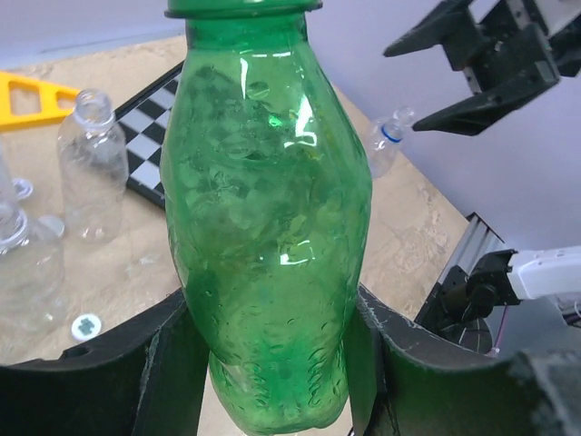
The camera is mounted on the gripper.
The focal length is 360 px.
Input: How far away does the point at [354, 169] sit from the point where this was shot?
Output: ~3.3 in.
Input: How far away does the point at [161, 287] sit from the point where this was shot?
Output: ~17.7 in.
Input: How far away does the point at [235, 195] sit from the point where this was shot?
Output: ~2.9 in.
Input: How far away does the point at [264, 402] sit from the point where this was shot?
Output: ~4.3 in.
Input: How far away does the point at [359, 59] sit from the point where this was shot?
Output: ~32.5 in.
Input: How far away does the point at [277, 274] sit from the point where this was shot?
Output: ~3.2 in.
